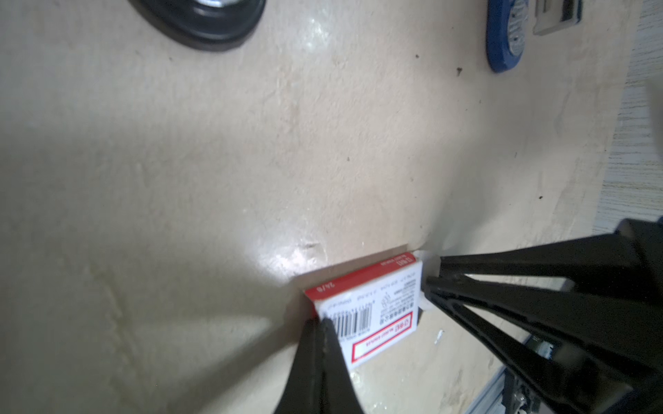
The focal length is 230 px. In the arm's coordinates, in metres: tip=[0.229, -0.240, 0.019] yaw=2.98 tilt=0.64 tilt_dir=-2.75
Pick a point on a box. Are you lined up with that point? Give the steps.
Box: pixel (369, 301)
Where the gripper would land, going straight down: (305, 321)
Offset right in the picture ~ 0.026 m
Offset up in the picture ~ 0.006 m
Picture right, in the arm's axes = (cos(yaw), sin(yaw)) = (cos(2.98), sin(2.98)) = (-0.987, 0.161)
Picture up, in the arm's axes = (-sin(yaw), cos(yaw)) = (-0.161, -0.987)
Move = offset right * picture right + offset up * picture up = 0.026 * (-0.987, 0.161) + 0.006 * (-0.161, -0.987) = (-0.027, -0.002) m
New position = tip + move = (0.229, -0.240) + (-0.027, -0.002) = (0.202, -0.242) m
Distance to move = sqrt((-0.027)**2 + (-0.002)**2) = 0.027 m
Lined up (within 0.02 m)? 0.027 >= 0.02, so no
